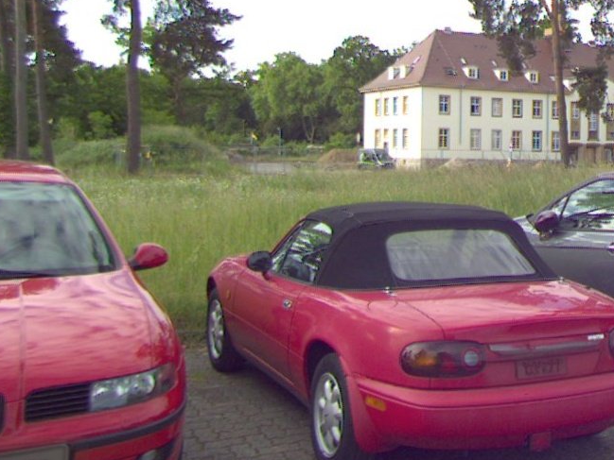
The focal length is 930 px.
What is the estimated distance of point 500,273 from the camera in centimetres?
483

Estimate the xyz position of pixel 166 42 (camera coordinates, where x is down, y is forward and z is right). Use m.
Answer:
(-9.21, 49.53, -6.91)

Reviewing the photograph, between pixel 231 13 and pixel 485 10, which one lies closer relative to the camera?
pixel 231 13

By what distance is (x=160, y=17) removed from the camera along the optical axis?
161ft

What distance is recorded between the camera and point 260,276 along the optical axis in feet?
18.7

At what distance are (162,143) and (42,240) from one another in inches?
2574

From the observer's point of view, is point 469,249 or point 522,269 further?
point 469,249

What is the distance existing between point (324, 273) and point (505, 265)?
1099mm

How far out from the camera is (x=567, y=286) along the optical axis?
15.2ft

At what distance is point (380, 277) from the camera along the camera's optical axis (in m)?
4.67

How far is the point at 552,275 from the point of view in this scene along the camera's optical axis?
5.05 meters

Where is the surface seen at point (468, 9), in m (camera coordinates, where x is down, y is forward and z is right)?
(-12.74, 54.84, 9.67)

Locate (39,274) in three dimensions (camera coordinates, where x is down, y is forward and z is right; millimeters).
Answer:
(176, 4569, -1157)

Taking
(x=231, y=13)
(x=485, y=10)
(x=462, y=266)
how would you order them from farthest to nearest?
1. (x=485, y=10)
2. (x=231, y=13)
3. (x=462, y=266)

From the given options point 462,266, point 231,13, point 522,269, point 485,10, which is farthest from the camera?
point 485,10

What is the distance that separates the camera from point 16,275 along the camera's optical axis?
181 inches

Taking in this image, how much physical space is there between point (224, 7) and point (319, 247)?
1798 inches

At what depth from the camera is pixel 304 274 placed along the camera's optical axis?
512 cm

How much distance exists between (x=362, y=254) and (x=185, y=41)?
4363 centimetres

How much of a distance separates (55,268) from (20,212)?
1.37 meters

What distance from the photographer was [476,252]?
5289mm

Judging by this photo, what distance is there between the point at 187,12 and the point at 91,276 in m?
44.9

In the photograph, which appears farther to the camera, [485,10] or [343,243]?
[485,10]
